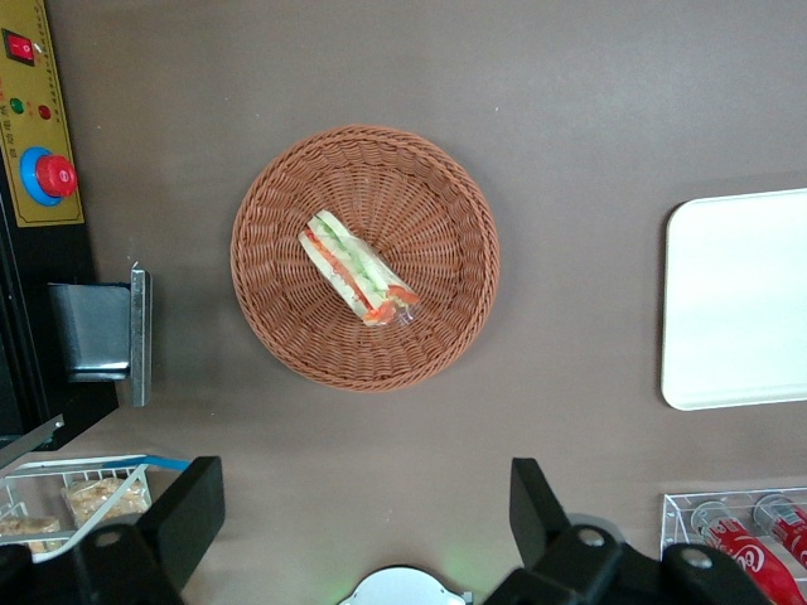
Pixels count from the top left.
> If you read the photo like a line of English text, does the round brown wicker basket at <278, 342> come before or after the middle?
before
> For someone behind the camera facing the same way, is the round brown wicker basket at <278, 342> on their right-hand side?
no
